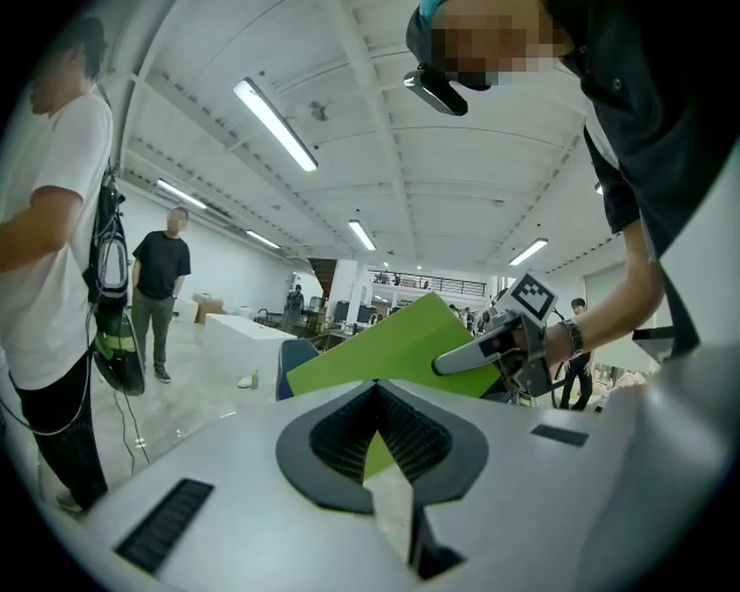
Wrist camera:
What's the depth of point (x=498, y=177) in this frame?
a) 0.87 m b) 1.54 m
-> b) 1.54 m
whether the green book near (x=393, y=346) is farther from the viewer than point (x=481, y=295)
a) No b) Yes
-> a) No
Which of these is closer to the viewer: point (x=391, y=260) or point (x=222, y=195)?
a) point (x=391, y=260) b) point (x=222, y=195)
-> b) point (x=222, y=195)
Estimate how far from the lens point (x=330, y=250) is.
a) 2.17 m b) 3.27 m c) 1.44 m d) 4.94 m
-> d) 4.94 m
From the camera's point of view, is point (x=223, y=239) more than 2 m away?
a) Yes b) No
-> a) Yes
